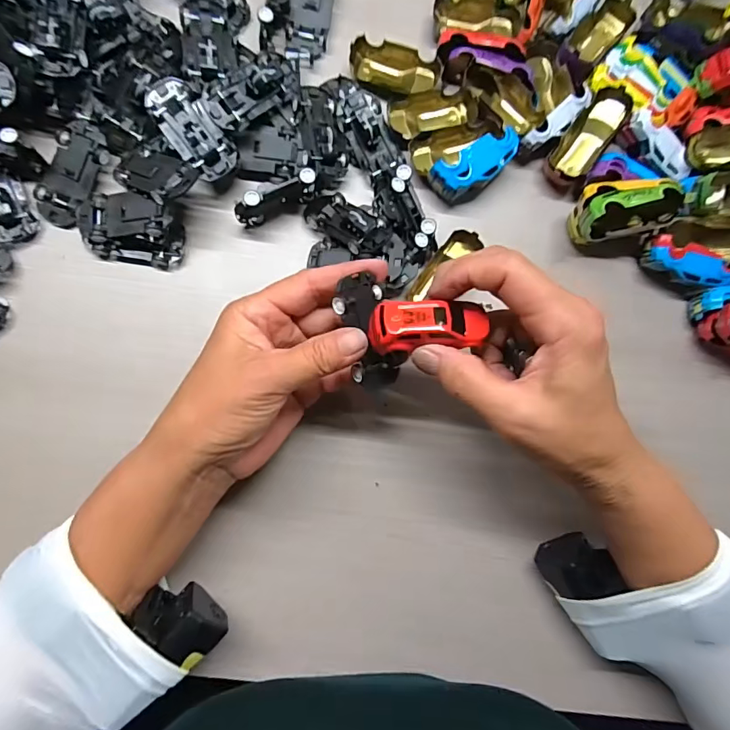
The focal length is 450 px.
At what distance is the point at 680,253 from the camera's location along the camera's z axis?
1.037 ft

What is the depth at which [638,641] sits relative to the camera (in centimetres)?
26.2

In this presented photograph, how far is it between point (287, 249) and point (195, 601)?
0.737 ft

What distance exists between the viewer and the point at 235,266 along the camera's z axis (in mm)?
309

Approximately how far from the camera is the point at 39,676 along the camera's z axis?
0.722 ft

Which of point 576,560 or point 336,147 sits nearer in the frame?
point 576,560

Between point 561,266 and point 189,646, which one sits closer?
point 189,646

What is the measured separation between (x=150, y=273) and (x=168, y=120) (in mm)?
96

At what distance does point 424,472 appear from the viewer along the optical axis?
30.9 cm

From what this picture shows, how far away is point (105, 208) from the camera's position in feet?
0.96

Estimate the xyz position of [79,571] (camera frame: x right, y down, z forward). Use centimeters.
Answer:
(-13.8, 10.0, 21.8)

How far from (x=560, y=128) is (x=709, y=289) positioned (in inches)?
6.19

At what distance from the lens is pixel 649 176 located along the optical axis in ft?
1.04

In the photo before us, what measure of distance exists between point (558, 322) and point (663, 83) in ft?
0.83

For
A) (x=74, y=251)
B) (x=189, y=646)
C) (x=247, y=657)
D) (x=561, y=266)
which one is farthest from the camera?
(x=561, y=266)

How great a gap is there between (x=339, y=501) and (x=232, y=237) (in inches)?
7.69

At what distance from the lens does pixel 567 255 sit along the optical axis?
0.34 m

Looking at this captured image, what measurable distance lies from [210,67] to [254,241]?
10.8cm

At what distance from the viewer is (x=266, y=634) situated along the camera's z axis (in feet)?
0.92

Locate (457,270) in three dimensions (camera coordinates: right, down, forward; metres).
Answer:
(0.046, -0.047, 0.224)

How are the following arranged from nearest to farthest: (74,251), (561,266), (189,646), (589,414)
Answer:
(589,414), (189,646), (74,251), (561,266)

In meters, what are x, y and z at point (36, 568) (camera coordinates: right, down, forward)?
(-0.162, 0.101, 0.223)

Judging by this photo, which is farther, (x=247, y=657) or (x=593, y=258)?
(x=593, y=258)
